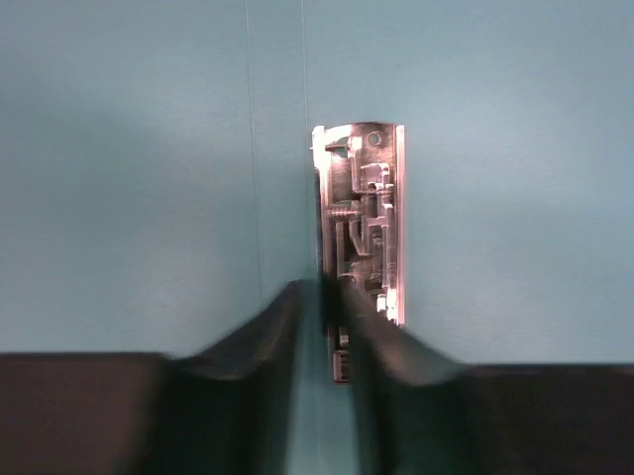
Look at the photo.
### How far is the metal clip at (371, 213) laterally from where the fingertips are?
18 millimeters to the right.

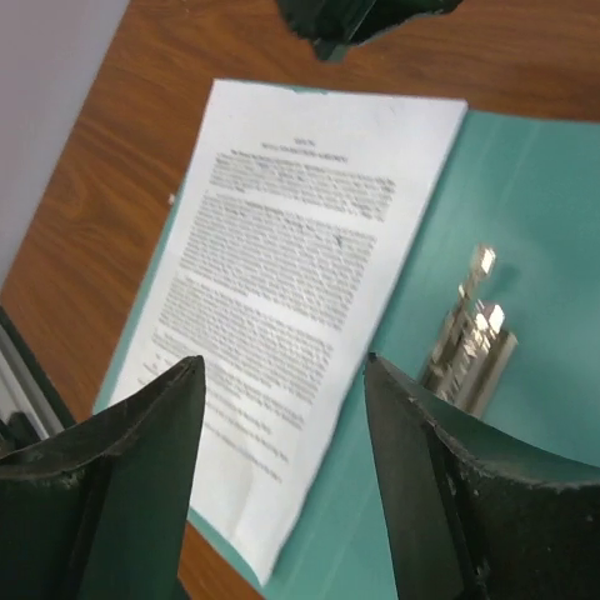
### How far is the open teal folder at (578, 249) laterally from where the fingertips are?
134 millimeters to the right.

